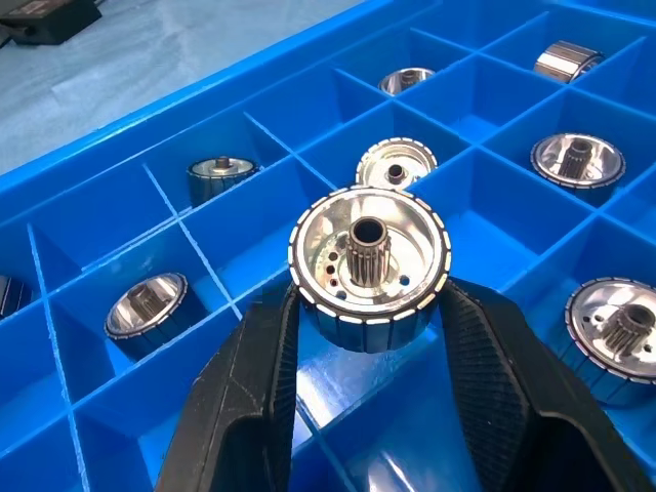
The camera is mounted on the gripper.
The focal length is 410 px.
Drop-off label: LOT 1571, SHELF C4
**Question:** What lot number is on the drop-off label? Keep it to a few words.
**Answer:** Lot 1571

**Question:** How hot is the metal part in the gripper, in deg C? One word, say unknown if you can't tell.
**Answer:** Unknown

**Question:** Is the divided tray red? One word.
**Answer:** No

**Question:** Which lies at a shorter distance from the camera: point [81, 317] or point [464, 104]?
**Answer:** Pretty sure it's point [81, 317].

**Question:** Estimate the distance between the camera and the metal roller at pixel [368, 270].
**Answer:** It's 9.0 centimeters away.

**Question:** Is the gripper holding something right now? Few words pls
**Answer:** Yes, a metal part

